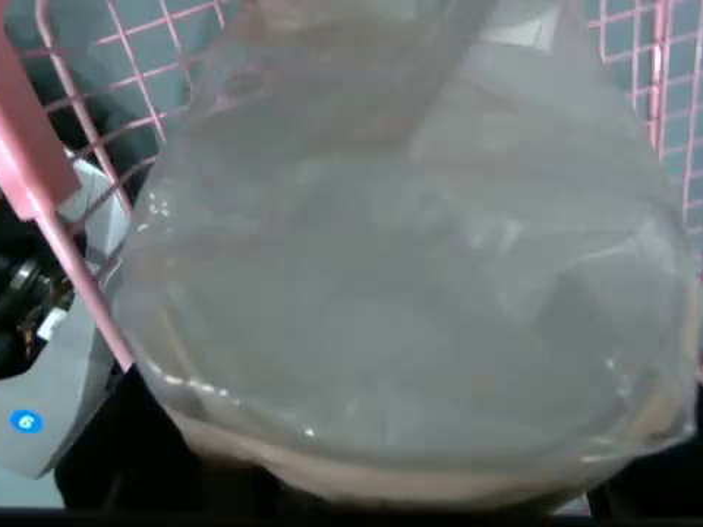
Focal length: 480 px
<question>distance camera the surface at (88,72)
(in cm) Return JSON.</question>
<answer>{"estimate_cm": 79.3}</answer>
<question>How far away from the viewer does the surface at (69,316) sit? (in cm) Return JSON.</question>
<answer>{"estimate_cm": 74.9}</answer>
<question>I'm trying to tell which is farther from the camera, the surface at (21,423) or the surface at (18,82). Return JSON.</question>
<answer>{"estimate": "surface at (21,423)"}</answer>
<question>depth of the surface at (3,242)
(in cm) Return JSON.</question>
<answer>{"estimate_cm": 70.5}</answer>
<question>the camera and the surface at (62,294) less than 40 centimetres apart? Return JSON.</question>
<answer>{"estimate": false}</answer>
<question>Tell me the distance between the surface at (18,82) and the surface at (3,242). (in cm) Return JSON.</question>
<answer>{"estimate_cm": 66.5}</answer>
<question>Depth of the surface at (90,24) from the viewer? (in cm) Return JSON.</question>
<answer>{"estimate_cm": 77.8}</answer>
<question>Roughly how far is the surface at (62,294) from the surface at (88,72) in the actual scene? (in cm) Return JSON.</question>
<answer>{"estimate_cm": 38.0}</answer>
